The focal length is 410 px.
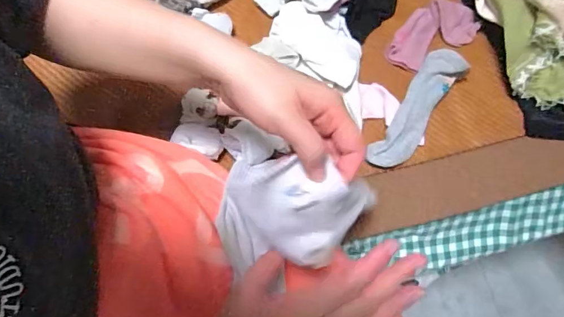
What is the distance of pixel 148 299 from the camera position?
0.378m

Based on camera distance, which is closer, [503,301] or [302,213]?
[302,213]

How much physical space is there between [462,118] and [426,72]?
0.281 ft

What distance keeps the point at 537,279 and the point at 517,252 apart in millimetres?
79

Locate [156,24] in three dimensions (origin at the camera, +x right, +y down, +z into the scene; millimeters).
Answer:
(-99, -105, 319)

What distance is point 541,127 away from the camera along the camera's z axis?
58.0 cm

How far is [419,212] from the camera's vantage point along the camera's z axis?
53.2cm

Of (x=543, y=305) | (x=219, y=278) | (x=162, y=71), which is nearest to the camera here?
(x=162, y=71)

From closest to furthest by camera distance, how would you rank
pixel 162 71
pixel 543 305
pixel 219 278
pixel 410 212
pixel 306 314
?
pixel 306 314 < pixel 162 71 < pixel 219 278 < pixel 410 212 < pixel 543 305

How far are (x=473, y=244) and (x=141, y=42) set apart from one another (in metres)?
0.505

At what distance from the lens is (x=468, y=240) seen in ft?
1.889

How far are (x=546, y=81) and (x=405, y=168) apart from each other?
227 mm

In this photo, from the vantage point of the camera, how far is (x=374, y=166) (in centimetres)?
54.6

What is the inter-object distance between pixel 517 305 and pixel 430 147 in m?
0.692

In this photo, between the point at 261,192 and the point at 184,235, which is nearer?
the point at 261,192

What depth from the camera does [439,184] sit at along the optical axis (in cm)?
54.6

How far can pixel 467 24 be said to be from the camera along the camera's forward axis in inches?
24.39

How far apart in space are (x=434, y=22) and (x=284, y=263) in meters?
0.464

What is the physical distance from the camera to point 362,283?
295mm

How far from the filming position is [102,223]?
0.370m

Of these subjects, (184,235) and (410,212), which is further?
(410,212)

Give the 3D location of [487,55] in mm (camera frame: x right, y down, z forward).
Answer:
(309, -154, 613)

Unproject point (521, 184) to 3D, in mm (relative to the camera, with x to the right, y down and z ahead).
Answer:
(325, 36, 556)
